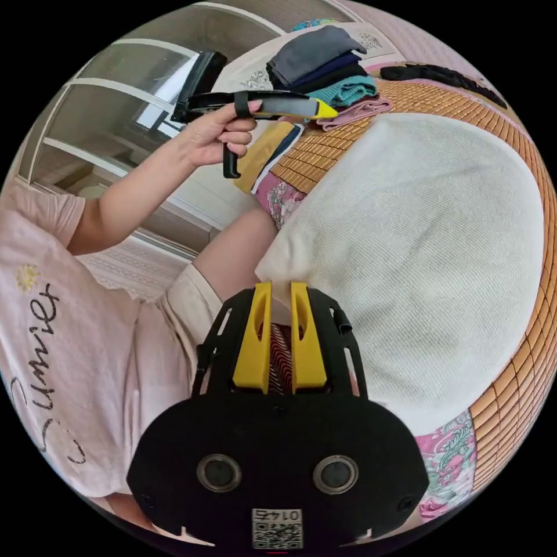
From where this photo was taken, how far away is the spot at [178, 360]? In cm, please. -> 19.6
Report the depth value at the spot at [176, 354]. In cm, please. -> 20.0
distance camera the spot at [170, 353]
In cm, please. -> 19.4
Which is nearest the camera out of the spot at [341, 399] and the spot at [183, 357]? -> spot at [341, 399]
